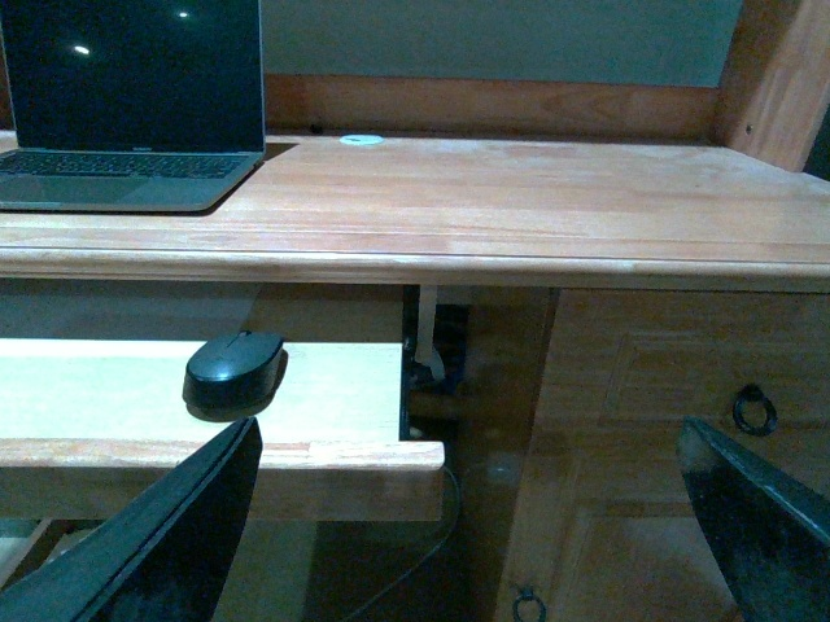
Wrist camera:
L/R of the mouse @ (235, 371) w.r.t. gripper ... left
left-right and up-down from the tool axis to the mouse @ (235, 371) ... 0.128 metres left, 0.133 metres down
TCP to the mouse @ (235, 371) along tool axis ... 0.202 metres
